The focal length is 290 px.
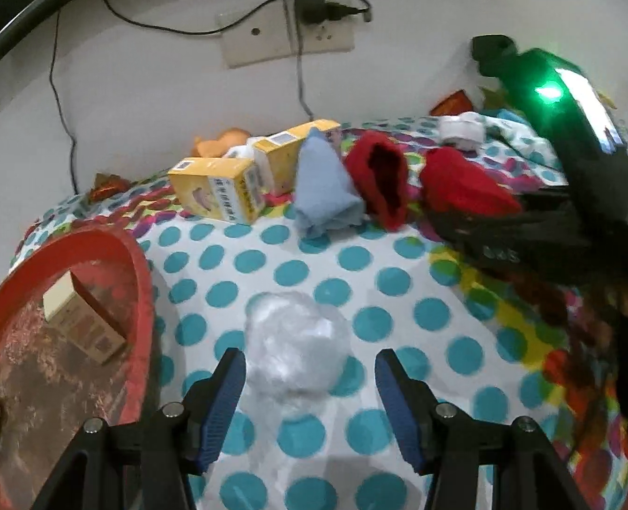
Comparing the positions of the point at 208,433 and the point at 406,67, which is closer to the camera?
the point at 208,433

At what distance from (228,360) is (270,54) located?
14.58 inches

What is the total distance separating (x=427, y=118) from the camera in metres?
0.407

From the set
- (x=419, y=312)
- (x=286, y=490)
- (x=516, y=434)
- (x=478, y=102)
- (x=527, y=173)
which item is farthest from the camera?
(x=478, y=102)

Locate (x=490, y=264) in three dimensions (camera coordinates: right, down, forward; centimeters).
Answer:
(9.0, 0.4, 12.8)

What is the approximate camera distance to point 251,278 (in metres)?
0.202

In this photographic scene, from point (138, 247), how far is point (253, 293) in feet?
0.314

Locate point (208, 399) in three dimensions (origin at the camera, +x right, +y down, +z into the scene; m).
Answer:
(-0.033, 0.044, 0.077)

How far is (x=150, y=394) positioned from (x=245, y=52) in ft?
1.252

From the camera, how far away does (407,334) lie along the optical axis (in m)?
0.158

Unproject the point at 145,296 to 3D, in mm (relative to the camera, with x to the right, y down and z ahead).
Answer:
(-101, 23, 150)

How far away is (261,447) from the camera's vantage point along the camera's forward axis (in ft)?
0.393

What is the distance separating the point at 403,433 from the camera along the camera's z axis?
0.074 metres

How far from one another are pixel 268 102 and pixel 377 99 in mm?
164

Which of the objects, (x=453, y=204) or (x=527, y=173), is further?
(x=527, y=173)

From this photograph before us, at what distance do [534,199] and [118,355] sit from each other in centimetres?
32.4

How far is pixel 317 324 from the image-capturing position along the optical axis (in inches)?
4.96

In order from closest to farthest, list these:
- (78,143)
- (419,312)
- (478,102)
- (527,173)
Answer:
(419,312), (527,173), (78,143), (478,102)

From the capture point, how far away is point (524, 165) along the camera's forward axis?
25.9 cm

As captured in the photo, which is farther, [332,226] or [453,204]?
[332,226]

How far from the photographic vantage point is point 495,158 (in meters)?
0.304

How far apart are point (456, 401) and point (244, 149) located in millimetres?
274

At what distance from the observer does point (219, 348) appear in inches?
6.46
